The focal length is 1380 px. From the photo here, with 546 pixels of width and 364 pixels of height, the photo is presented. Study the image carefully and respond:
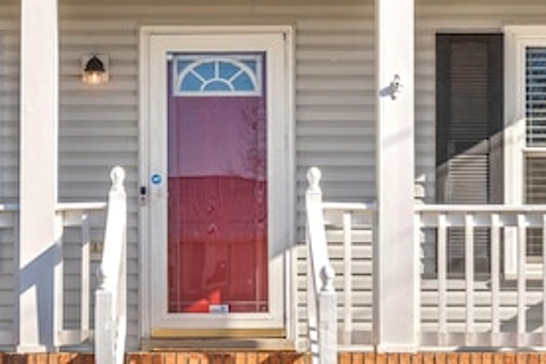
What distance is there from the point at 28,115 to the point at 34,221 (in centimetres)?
68

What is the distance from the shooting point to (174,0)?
1006cm

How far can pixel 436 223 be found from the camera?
8.79 metres

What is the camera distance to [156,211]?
9.97m

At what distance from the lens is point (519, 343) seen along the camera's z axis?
8.68 meters

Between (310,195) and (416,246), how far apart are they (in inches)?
29.9

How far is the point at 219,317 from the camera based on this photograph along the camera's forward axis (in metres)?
9.98

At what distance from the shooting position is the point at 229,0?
10049 mm

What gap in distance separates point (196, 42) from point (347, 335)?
259 cm

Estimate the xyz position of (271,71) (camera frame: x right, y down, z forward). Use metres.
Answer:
(-0.02, -0.80, 10.08)

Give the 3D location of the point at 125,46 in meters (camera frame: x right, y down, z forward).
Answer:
(-1.07, -0.99, 10.03)

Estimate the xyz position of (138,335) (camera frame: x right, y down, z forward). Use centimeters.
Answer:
(-97, 111, 989)

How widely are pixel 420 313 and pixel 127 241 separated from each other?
217 centimetres

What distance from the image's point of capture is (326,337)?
7.87m

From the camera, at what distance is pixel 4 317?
9.61m

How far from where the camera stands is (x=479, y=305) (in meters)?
9.81

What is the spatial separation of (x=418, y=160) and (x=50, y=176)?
2.83 metres

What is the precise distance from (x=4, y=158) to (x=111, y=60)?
1.05 metres
